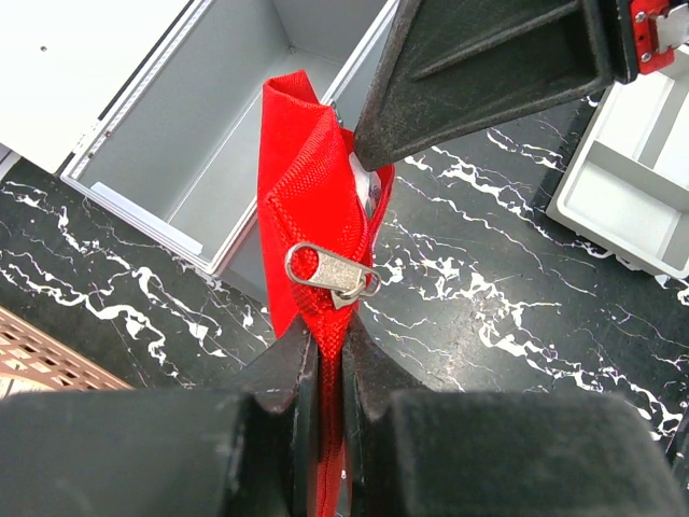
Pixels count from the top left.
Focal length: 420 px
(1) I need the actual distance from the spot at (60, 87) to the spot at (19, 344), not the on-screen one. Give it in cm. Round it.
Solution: 22
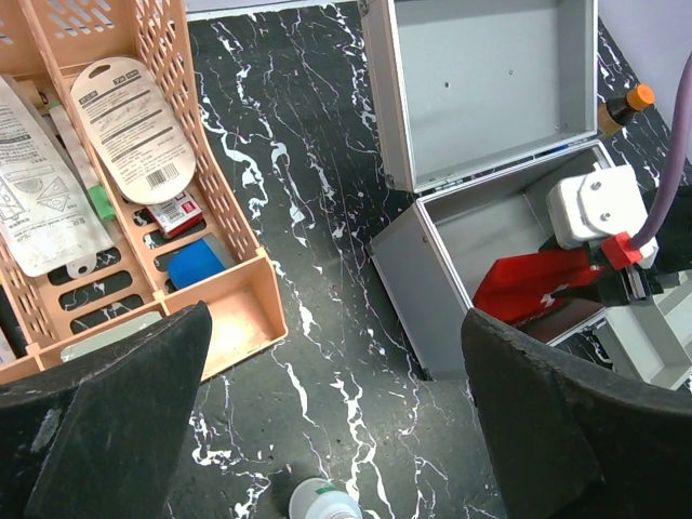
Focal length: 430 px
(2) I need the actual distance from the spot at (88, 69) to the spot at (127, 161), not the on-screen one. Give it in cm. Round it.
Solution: 11
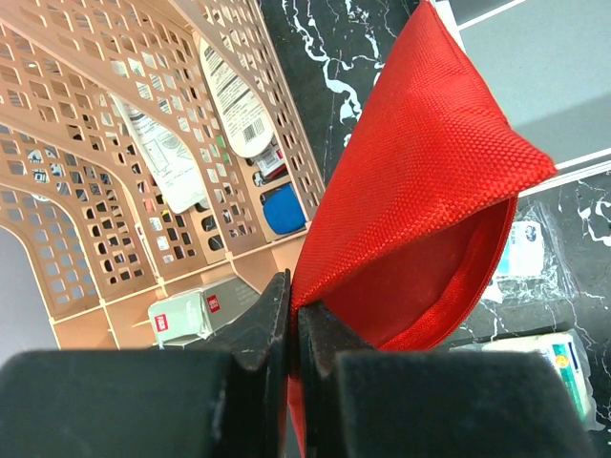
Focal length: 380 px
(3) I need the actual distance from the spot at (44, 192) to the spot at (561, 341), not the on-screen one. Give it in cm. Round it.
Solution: 50
